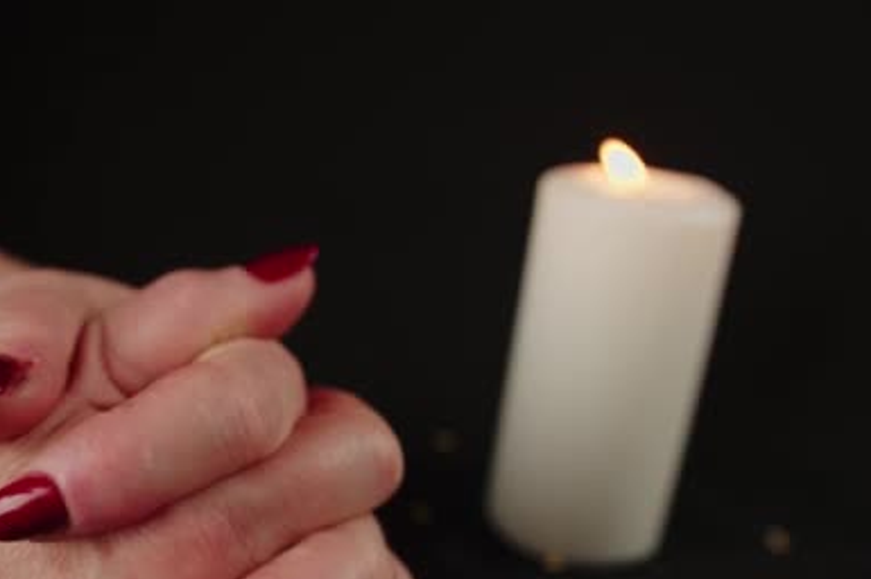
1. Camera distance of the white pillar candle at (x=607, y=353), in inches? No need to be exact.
~20 inches
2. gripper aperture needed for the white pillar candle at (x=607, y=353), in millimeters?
~55 millimeters
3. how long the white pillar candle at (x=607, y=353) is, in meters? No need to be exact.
~0.12 meters
